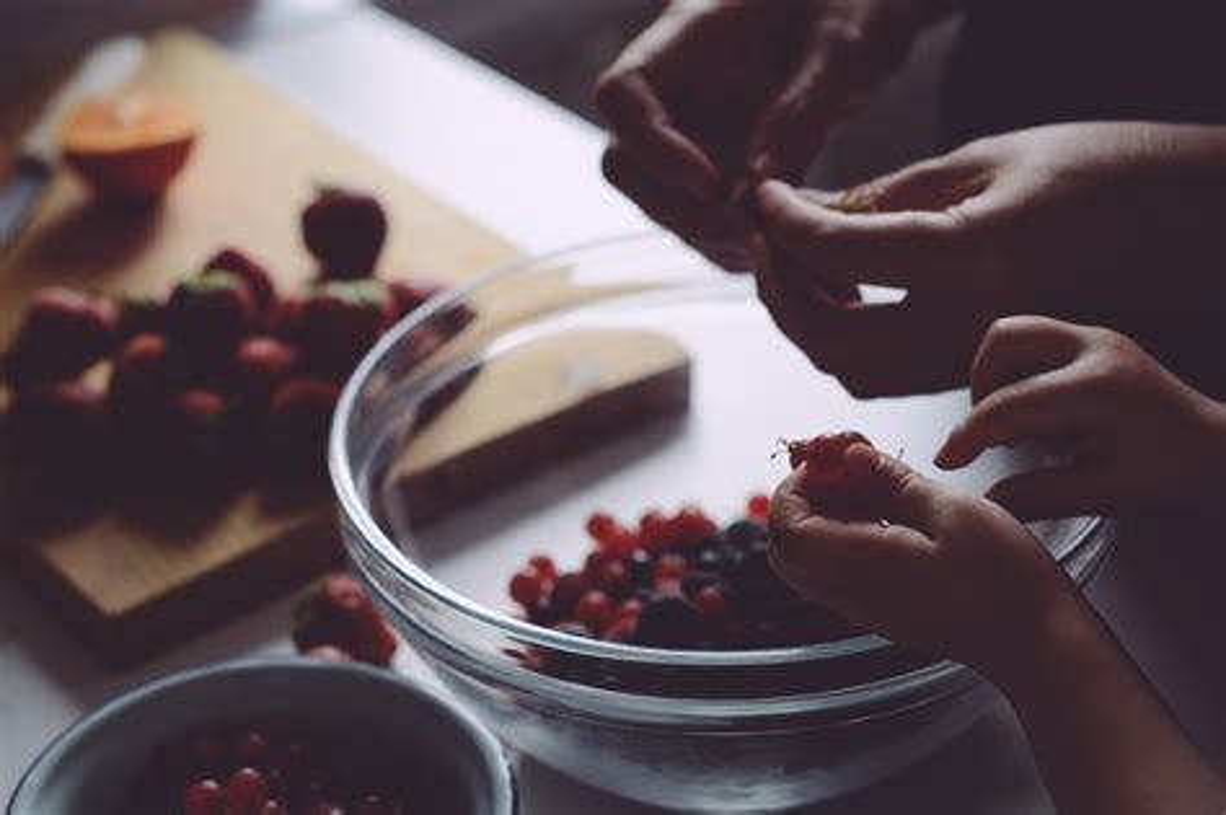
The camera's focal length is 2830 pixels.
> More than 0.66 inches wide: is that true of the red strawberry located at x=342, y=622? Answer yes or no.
Yes.
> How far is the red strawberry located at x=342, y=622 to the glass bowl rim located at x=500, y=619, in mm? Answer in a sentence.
The distance from the red strawberry located at x=342, y=622 to the glass bowl rim located at x=500, y=619 is 127 millimetres.
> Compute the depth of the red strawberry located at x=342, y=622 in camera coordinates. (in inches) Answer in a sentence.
The camera sees the red strawberry located at x=342, y=622 at a depth of 36.1 inches.
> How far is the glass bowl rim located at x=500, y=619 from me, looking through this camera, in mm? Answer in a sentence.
Seen from the camera, the glass bowl rim located at x=500, y=619 lies at a depth of 802 millimetres.
